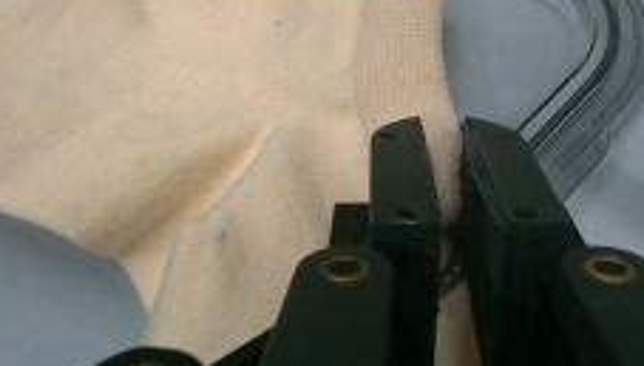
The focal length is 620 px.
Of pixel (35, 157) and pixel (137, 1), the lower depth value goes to pixel (35, 157).
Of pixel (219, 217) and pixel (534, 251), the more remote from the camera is pixel (219, 217).
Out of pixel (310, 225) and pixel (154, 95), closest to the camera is pixel (310, 225).
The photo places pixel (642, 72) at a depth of 120 millimetres.
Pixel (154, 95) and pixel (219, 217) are 44 millimetres apart.
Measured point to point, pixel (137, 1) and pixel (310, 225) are 86 millimetres apart.
